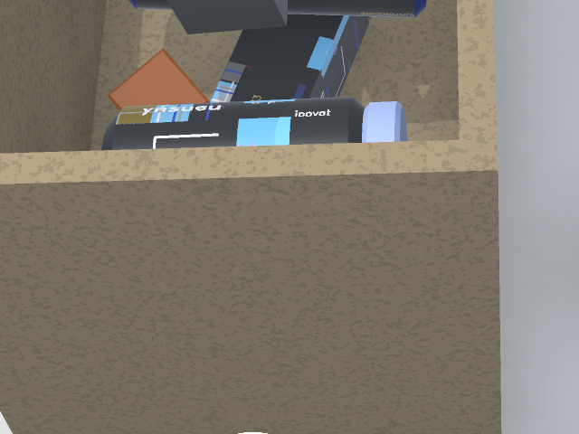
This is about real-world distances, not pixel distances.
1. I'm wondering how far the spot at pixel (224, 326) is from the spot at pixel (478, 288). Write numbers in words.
Ten centimetres.
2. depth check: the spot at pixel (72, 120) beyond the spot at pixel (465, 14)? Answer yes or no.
Yes.
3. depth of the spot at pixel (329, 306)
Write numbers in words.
Sixty-four centimetres.
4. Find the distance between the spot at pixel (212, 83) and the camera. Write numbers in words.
Eighty-six centimetres.
